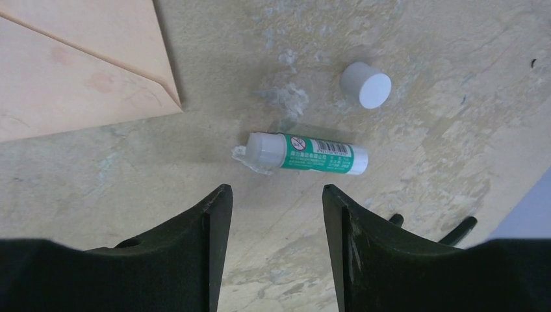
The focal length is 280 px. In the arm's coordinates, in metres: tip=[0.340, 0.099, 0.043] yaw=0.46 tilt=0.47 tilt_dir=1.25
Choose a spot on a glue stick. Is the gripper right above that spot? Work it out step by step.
Glue stick: at (282, 151)
Where the gripper would land: (257, 175)
Gap right in the image ≈ 0.009 m
Gap up in the image ≈ 0.026 m
Image right, in the arm's axes = (cos(yaw), sin(yaw)) = (cos(0.46), sin(0.46)) = (0.896, 0.444)
Image up, in the arm's axes = (-sin(yaw), cos(yaw)) = (-0.444, 0.896)
Move = gap right * image right + gap up * image up = 0.009 * (0.896, 0.444) + 0.026 * (-0.444, 0.896) = (-0.003, 0.027) m
New position = tip + move = (0.340, 0.099) + (-0.003, 0.027) = (0.337, 0.126) m
Length of the move = sqrt((-0.003)^2 + 0.027^2) = 0.027 m
Lined up (within 0.02 m)? 0.027 >= 0.02, so no
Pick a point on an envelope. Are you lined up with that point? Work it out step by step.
Envelope: at (86, 77)
Where the gripper would land: (257, 175)
Gap right in the image ≈ -0.074 m
Gap up in the image ≈ 0.068 m
Image right, in the arm's axes = (cos(yaw), sin(yaw)) = (cos(0.46), sin(0.46)) = (0.896, 0.444)
Image up, in the arm's axes = (-sin(yaw), cos(yaw)) = (-0.444, 0.896)
Move = gap right * image right + gap up * image up = -0.074 * (0.896, 0.444) + 0.068 * (-0.444, 0.896) = (-0.096, 0.028) m
New position = tip + move = (0.340, 0.099) + (-0.096, 0.028) = (0.244, 0.127) m
Length of the move = sqrt((-0.096)^2 + 0.028^2) = 0.100 m
Lined up (within 0.02 m)? 0.100 >= 0.02, so no
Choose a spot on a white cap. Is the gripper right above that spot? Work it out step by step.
White cap: at (366, 84)
Where the gripper would land: (257, 175)
Gap right in the image ≈ 0.052 m
Gap up in the image ≈ 0.059 m
Image right, in the arm's axes = (cos(yaw), sin(yaw)) = (cos(0.46), sin(0.46)) = (0.896, 0.444)
Image up, in the arm's axes = (-sin(yaw), cos(yaw)) = (-0.444, 0.896)
Move = gap right * image right + gap up * image up = 0.052 * (0.896, 0.444) + 0.059 * (-0.444, 0.896) = (0.020, 0.076) m
New position = tip + move = (0.340, 0.099) + (0.020, 0.076) = (0.360, 0.175) m
Length of the move = sqrt(0.020^2 + 0.076^2) = 0.079 m
Lined up (within 0.02 m)? 0.079 >= 0.02, so no
